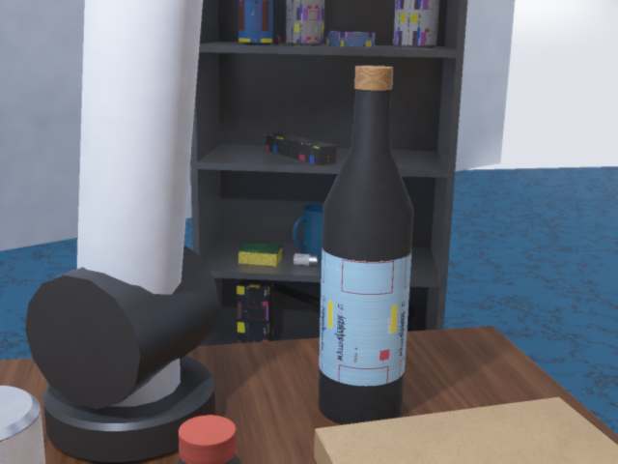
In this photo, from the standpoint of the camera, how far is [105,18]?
50.5 cm

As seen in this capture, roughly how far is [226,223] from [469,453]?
4.286 feet

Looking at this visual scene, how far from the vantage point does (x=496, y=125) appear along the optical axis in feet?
18.01

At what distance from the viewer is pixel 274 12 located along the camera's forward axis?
5.450ft

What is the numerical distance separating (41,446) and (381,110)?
0.34m

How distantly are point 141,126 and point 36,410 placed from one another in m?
0.21

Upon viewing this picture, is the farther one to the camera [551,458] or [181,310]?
[181,310]

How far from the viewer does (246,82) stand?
5.605 feet

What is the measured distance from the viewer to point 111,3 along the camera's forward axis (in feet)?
1.64

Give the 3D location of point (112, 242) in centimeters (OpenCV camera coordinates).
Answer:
(-14.7, 0.8, 55.2)

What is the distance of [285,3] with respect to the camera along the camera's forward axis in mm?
1654

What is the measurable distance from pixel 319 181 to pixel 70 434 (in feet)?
4.04

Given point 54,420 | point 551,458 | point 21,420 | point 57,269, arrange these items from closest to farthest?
point 21,420, point 551,458, point 54,420, point 57,269

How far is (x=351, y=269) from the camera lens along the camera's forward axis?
1.966 ft

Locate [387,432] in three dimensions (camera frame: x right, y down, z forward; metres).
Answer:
(0.062, 0.157, 0.578)

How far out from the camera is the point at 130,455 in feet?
1.88

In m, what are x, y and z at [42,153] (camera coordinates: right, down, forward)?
(-1.193, -0.353, 3.311)

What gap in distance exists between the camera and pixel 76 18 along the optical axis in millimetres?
3278

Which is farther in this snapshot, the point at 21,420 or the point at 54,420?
the point at 54,420

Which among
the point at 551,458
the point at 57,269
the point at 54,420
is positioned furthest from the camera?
the point at 57,269

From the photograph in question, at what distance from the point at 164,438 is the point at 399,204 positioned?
0.26 m

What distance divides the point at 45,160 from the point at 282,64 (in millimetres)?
1986
